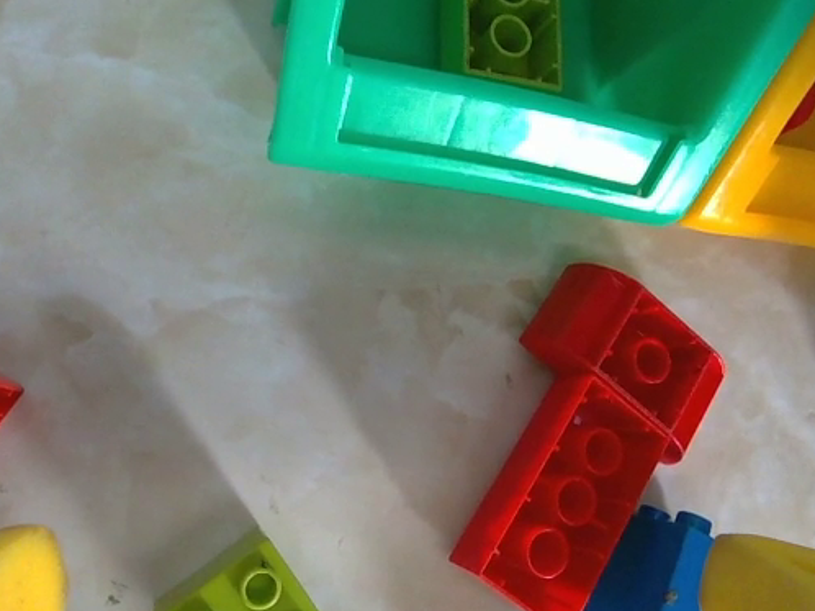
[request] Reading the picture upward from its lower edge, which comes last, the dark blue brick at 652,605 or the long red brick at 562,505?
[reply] the long red brick
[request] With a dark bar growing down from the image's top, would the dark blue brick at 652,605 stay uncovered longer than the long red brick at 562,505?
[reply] yes
